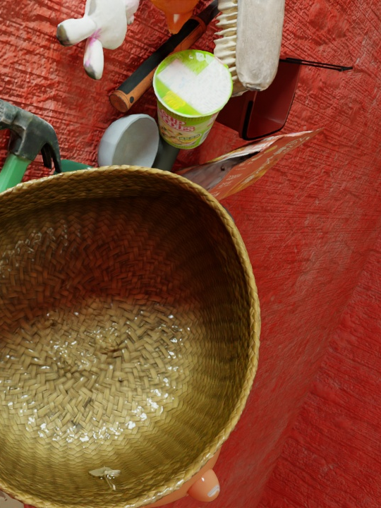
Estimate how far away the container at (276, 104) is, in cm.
95.9
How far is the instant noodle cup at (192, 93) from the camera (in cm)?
84.6
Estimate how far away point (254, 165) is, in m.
0.923
